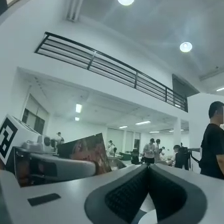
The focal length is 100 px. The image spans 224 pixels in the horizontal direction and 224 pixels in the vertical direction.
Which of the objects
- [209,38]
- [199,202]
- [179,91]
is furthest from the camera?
[179,91]

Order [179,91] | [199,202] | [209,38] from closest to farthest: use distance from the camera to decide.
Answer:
[199,202] < [209,38] < [179,91]

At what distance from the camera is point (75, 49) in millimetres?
3274

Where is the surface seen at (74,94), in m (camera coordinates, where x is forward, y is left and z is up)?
(3.905, 1.432, 0.636)

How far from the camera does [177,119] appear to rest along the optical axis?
12.692 ft

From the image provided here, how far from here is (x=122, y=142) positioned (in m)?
7.954

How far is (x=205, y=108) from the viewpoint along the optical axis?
3.310 m

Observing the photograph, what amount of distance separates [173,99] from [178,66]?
100.18 inches

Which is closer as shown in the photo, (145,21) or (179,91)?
(145,21)

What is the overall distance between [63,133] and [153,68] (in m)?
6.802

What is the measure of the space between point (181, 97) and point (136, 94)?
350.4 cm

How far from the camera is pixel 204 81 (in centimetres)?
563.4

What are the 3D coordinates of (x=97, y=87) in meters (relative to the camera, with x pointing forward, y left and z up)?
(3.100, 0.452, 0.729)

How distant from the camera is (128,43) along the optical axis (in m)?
4.287

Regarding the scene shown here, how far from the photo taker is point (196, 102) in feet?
12.632

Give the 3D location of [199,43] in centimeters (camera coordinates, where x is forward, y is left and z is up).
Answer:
(343.7, -435.5, 389.5)

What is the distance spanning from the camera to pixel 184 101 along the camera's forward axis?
15.800 feet

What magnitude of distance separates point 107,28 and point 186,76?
222.41 inches

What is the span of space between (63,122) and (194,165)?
7703 millimetres

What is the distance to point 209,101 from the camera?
10.578 ft

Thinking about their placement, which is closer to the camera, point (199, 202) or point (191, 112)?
point (199, 202)

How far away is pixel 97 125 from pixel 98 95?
427.8cm
